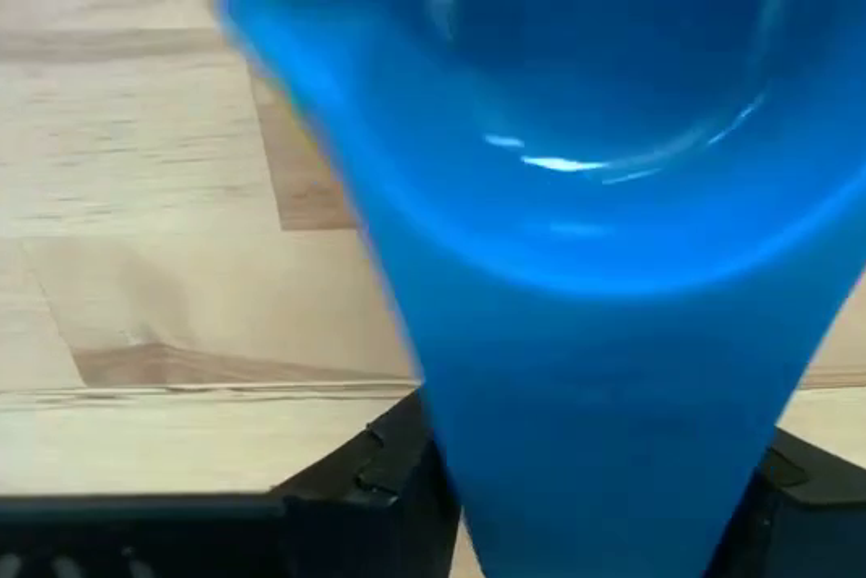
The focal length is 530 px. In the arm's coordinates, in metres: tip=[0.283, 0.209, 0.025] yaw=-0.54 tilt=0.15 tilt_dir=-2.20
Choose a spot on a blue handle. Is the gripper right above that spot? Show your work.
Blue handle: at (596, 470)
Where the gripper would land: (557, 382)
Offset right in the image: about 0.001 m
Offset up in the image: about 0.017 m, after correcting for the viewing angle (in raw pixels, the point is below the landing spot)
Image right, in the arm's axes = (cos(yaw), sin(yaw)) = (cos(-0.54), sin(-0.54)) = (0.858, -0.514)
Image up, in the arm's axes = (-sin(yaw), cos(yaw)) = (0.514, 0.858)
Move = offset right * image right + offset up * image up = 0.001 * (0.858, -0.514) + 0.017 * (0.514, 0.858) = (0.010, 0.014) m
Target = tip + move = (0.283, 0.209) + (0.010, 0.014) = (0.293, 0.223) m
Distance to move = sqrt(0.010^2 + 0.014^2) = 0.017 m
Lined up (within 0.02 m)? 0.017 < 0.02, so yes
